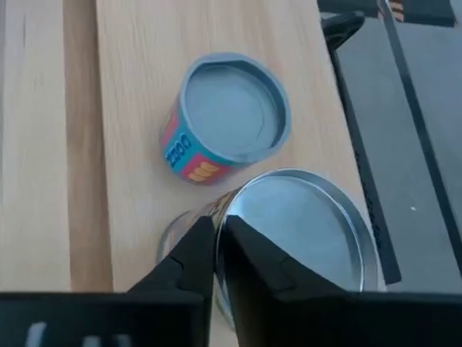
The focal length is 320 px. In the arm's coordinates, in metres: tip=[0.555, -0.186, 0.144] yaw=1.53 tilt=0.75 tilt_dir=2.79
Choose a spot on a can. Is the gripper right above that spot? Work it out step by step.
Can: pixel (226, 130)
Going straight down, the gripper lands at: (151, 262)
Error right in the image ~ 0.018 m
Error up in the image ~ 0.057 m
Image right, in the arm's axes = (cos(yaw), sin(yaw)) = (cos(1.53), sin(1.53)) = (0.041, 0.999)
Image up, in the arm's axes = (-sin(yaw), cos(yaw)) = (-0.999, 0.041)
Move = error right * image right + error up * image up = 0.018 * (0.041, 0.999) + 0.057 * (-0.999, 0.041) = (-0.056, 0.020) m
Goal = tip + move = (0.555, -0.186) + (-0.056, 0.020) = (0.499, -0.166) m
Distance to move = sqrt((-0.056)**2 + 0.020**2) = 0.059 m
Lined up (within 0.02 m)? 0.059 >= 0.02, so no
